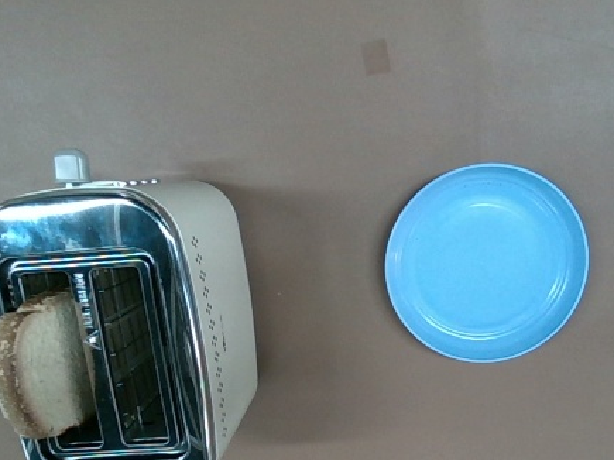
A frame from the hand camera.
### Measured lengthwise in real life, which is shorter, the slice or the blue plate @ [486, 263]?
slice

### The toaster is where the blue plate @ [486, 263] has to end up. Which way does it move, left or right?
left

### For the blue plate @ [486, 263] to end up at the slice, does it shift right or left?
left

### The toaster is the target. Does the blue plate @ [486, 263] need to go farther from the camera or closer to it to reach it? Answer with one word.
closer

